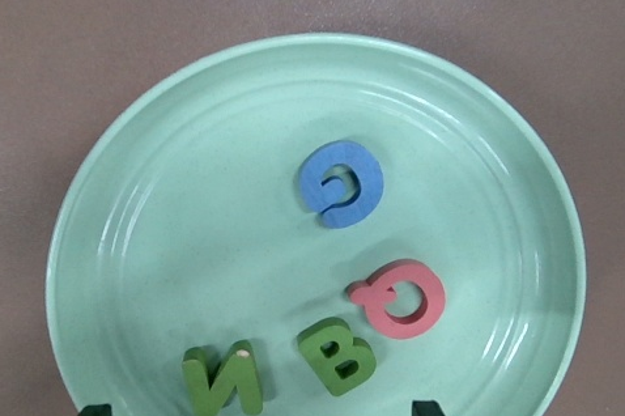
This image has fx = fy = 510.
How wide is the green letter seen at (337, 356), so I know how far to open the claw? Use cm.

About 2.2 centimeters, judging by the image.

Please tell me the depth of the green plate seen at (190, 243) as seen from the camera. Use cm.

About 19.9 centimeters from the camera.

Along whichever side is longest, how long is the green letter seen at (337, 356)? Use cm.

Maybe 3.2 centimeters.

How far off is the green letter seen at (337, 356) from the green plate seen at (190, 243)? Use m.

It comes to 0.075 meters.

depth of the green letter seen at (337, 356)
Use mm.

Approximately 208 millimeters.

